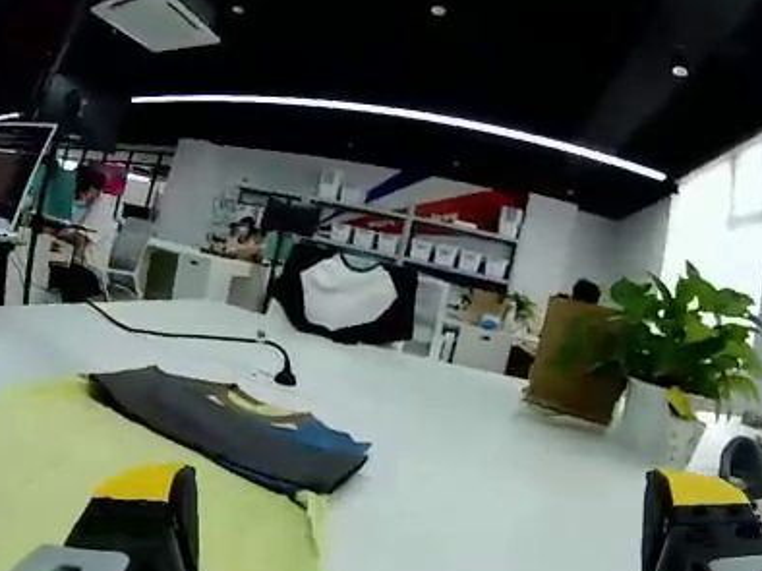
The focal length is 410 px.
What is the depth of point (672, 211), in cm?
375.0
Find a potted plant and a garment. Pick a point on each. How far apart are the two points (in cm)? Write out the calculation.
Potted plant: pixel (677, 343), depth ~ 61.0 cm
Garment: pixel (333, 299), depth ~ 127.0 cm
Gap across the image ~ 73.0 cm
Depth gap = 127.0 - 61.0 = 66.0 cm
Distance = sqrt(gap across the image**2 + depth gap**2) = sqrt(73.0**2 + 66.0**2) = 98.4 cm
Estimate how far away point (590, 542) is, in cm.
31.9
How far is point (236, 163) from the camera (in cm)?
573.1
